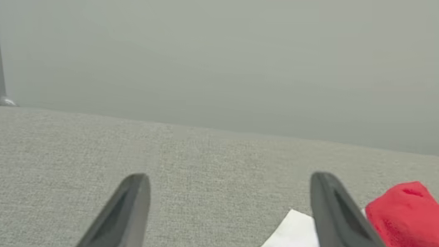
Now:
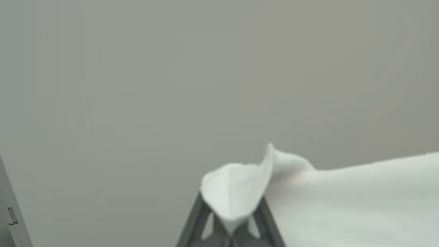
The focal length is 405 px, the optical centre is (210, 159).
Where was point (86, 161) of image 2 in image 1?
out of view
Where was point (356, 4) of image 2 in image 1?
out of view
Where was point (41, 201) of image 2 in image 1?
out of view
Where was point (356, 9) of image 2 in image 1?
out of view
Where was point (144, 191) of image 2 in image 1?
out of view
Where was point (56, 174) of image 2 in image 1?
out of view
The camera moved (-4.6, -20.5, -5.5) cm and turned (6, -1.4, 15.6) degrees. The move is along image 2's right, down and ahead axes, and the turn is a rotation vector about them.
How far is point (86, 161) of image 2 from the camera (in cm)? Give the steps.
Same point in image 1: out of view, so can't triangulate
Estimated depth ≈ 64.0 cm
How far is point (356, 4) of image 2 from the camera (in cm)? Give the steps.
Same point in image 1: out of view, so can't triangulate
Estimated depth ≈ 56.6 cm
